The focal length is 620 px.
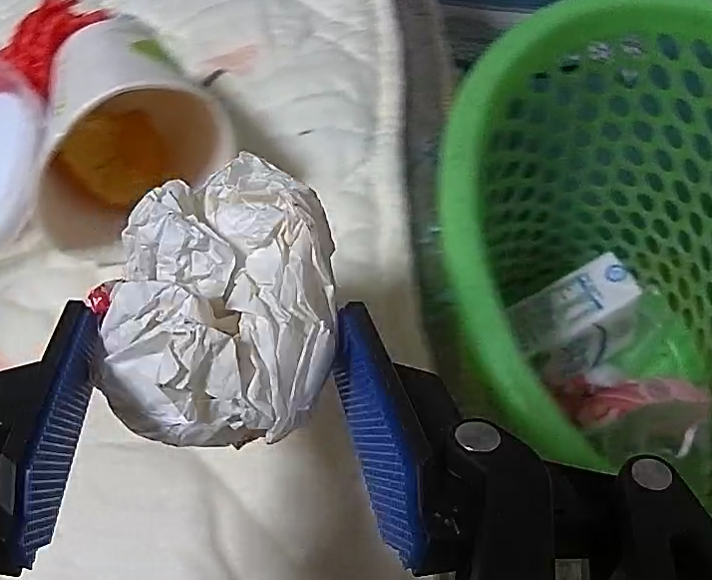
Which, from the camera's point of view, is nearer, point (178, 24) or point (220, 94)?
point (220, 94)

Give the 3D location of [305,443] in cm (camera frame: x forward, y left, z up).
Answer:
(17.9, 1.3, -4.6)

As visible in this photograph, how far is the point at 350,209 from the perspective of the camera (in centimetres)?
22.8

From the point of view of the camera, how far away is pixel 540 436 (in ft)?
0.58

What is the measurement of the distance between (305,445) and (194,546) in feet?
0.14

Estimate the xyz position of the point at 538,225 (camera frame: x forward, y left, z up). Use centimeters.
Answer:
(38.3, -11.8, 3.7)

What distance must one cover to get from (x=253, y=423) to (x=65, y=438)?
0.106 feet

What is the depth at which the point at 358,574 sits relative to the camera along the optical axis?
158 mm

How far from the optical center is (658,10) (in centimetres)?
27.2

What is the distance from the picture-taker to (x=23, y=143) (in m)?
0.22

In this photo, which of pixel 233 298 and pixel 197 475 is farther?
pixel 197 475

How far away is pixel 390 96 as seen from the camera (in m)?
0.26

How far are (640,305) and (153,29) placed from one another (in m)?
0.35

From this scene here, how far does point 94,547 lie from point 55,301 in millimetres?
95

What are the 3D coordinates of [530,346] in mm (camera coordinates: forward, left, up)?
(369, -107, -38)

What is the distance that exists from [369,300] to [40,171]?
11.5cm

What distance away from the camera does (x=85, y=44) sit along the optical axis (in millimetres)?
208

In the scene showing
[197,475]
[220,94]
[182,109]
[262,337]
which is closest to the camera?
[262,337]

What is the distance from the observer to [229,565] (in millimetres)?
160

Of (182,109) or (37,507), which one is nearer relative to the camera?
(37,507)

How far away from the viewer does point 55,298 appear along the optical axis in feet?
0.69

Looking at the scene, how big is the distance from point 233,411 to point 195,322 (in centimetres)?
1.7

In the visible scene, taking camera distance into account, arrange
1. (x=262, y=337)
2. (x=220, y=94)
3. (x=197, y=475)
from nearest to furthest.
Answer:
(x=262, y=337)
(x=197, y=475)
(x=220, y=94)
